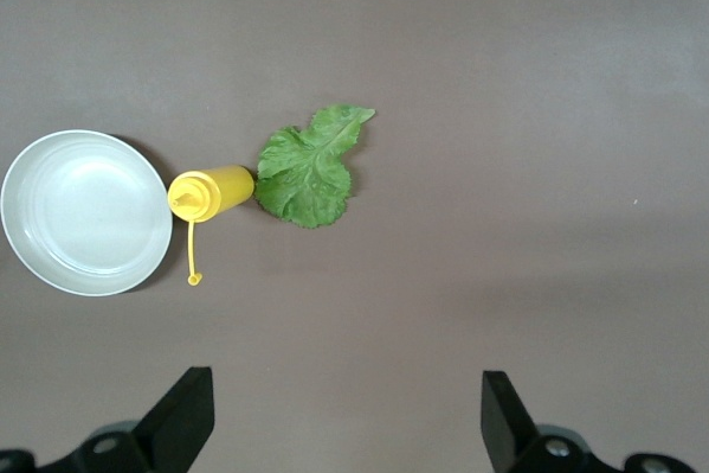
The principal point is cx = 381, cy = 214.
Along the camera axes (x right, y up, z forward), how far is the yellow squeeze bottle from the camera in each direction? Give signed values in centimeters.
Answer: (-15.9, 1.8, 40.9)
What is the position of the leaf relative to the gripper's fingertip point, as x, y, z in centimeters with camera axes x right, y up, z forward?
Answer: (-8.2, 10.1, 37.8)
